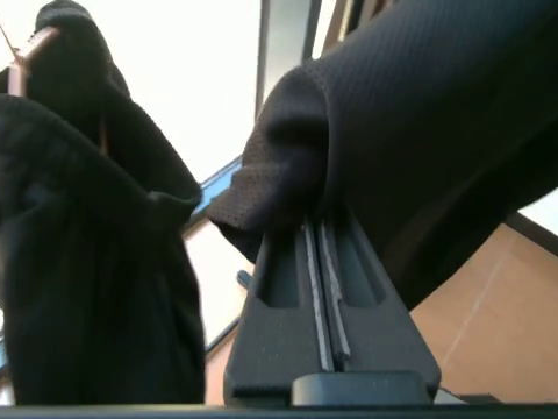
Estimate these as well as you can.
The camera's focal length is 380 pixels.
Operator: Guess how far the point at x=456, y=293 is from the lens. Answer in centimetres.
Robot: 134.4 cm.
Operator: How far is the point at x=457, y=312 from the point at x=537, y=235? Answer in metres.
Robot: 0.487 m.
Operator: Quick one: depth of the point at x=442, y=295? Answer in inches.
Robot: 52.8 in.
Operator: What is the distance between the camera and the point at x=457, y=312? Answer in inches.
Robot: 51.3 in.
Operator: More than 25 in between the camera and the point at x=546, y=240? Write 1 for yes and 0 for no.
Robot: 1
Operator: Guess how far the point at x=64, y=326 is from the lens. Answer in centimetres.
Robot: 15.8 cm.
